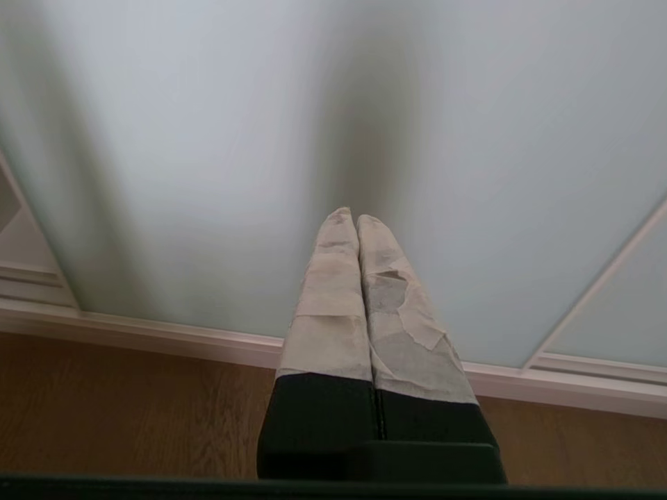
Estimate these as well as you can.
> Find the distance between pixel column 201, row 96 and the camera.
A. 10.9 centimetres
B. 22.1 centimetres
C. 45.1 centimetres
C.
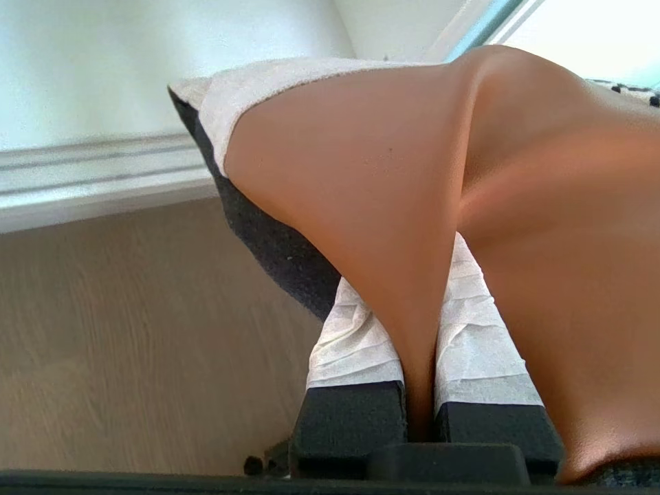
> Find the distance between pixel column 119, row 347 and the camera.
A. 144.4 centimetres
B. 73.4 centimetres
B.
